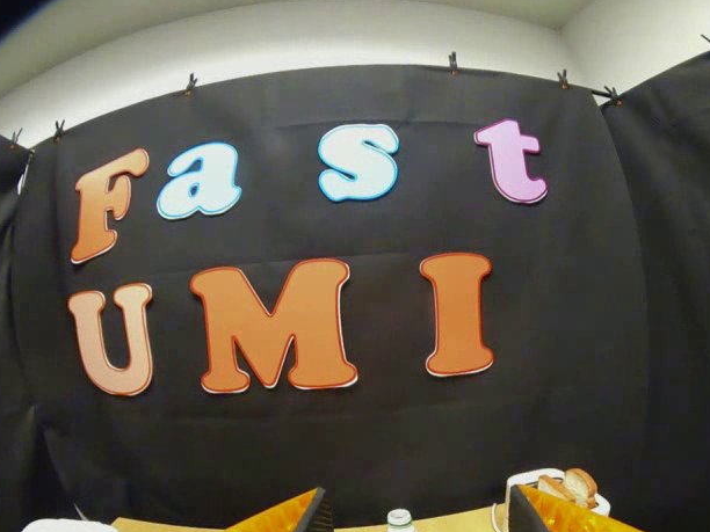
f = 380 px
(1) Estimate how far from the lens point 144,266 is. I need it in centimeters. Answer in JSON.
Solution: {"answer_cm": 87.4}
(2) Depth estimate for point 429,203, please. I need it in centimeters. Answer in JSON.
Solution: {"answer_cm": 91.4}
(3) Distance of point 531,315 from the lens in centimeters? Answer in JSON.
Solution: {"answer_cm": 88.4}
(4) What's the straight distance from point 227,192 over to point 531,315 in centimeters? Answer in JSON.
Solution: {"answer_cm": 85.9}
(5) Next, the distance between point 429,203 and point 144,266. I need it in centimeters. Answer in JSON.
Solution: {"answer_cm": 75.4}
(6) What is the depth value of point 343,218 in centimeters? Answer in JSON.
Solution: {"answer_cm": 89.5}
